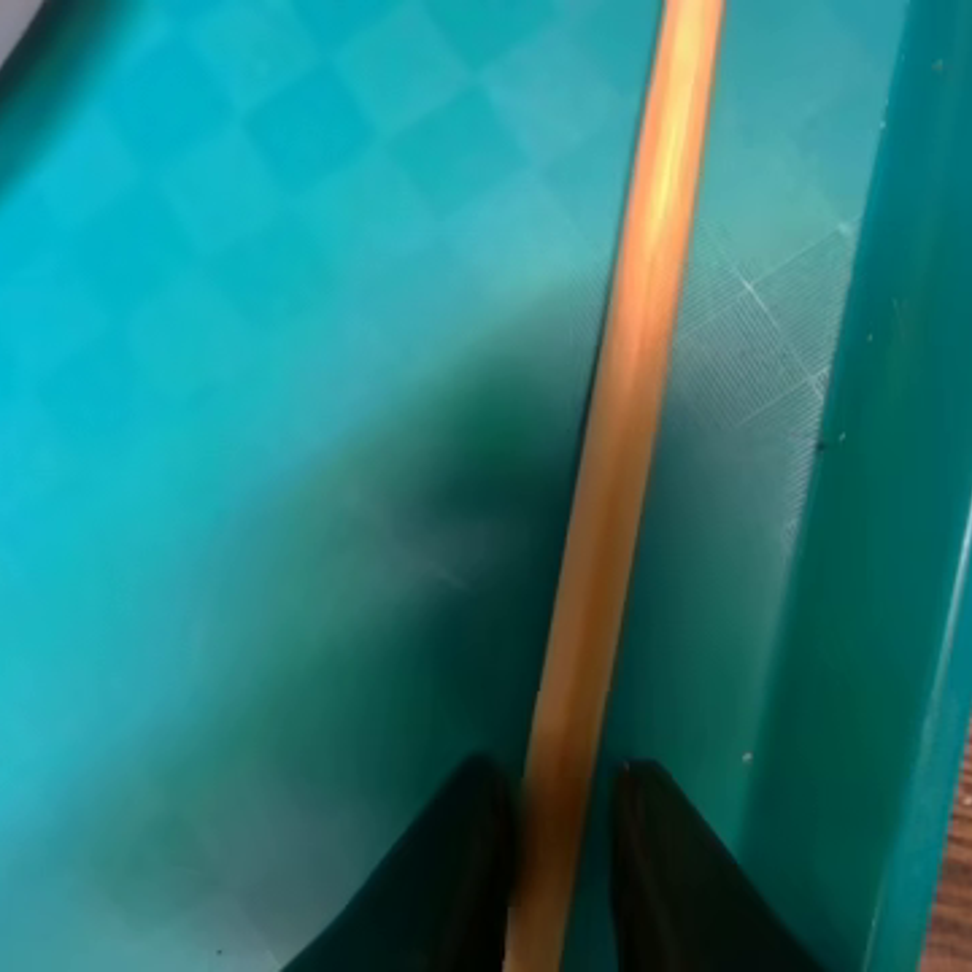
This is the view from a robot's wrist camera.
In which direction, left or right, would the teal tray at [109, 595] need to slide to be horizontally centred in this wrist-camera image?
right
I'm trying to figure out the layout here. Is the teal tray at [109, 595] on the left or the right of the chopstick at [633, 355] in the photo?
left
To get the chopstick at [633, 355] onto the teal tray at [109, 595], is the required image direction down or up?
down
